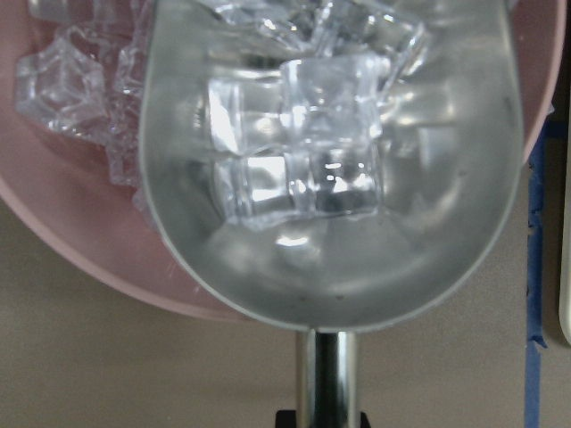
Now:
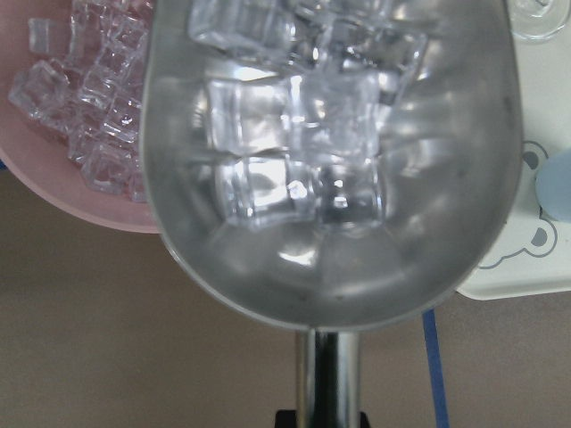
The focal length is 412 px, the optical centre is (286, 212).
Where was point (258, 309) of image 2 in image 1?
on the gripper
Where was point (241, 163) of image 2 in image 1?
moved
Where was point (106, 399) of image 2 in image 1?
out of view
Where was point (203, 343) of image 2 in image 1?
[257, 390]
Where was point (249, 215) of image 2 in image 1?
moved
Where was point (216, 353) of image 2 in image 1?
[271, 403]
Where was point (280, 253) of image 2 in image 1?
moved
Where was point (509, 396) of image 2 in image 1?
out of view
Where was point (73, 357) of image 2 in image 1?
[90, 395]
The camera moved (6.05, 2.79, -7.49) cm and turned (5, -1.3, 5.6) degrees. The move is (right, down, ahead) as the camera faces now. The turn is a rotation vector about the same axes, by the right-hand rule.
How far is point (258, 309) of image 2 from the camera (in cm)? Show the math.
In image 1: it moves with the camera, so can't triangulate
Estimated depth ≈ 10.5 cm
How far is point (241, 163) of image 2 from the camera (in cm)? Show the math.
In image 1: it moved, so can't triangulate
Estimated depth ≈ 12.7 cm
